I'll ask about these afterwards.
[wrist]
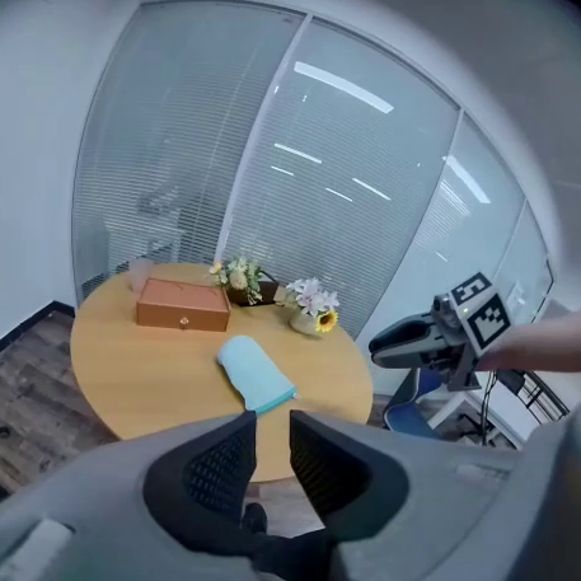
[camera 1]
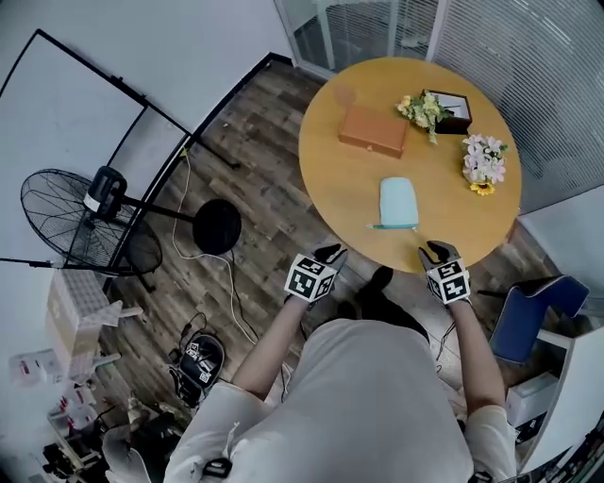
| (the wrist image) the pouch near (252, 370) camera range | 42.8 centimeters |
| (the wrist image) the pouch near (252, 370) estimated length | 18.9 centimeters |
